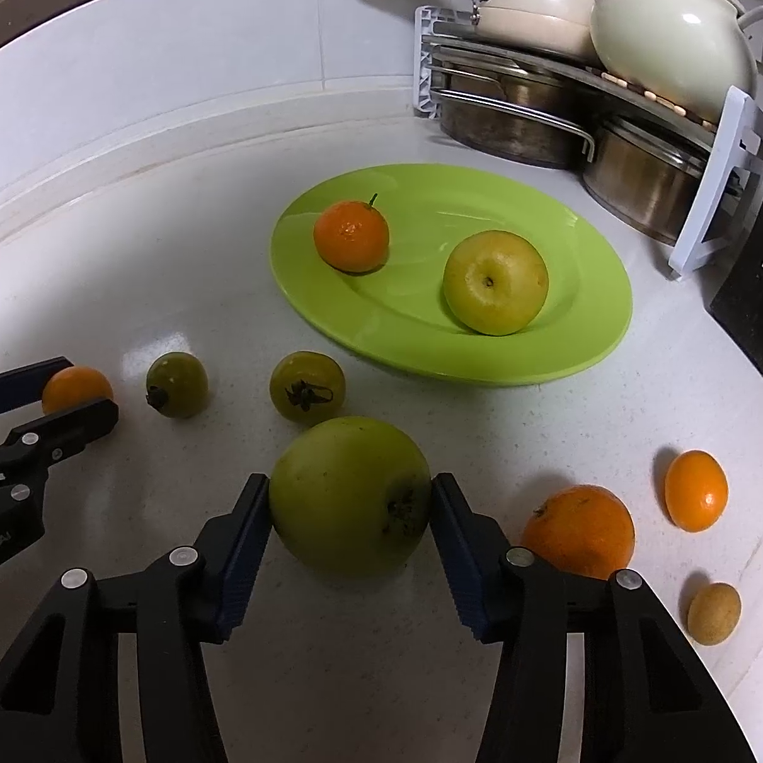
Someone says the tangerine at 350,234 is farther from the camera than the large green apple at 350,494. Are they right? Answer: yes
If the robot must leave behind whichever item appears nearer the top of the photo, which of the large green apple at 350,494 or the tangerine at 350,234 does it take? Answer: the large green apple
If the yellow-green apple at 495,282 slides left in the image, does the sideways gap between it and the tangerine at 350,234 get smaller? Answer: yes
If a zoomed-in crop is centered on the large green apple at 350,494 and I want it on the yellow-green apple at 495,282 instead, which way do I slide the crop, left or right? Answer: right
In a depth image where larger numbers mean farther from the camera, which would have the smaller value, the large green apple at 350,494 or the yellow-green apple at 495,282? Answer: the large green apple
